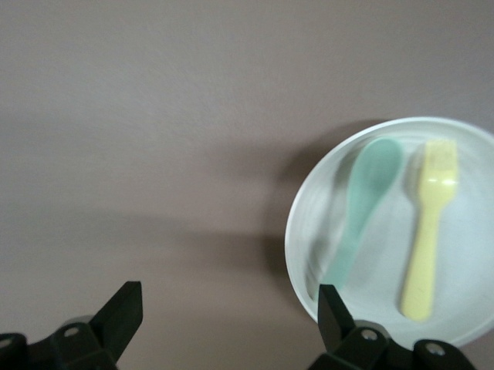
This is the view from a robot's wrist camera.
To set a cup down right next to the teal spoon at (376, 167), which side of the image should it go on, right or left?
right
Measuring sideways from the teal spoon at (376, 167), which edge of the frame, right or left, could a ruler reach only in the longest distance?
left
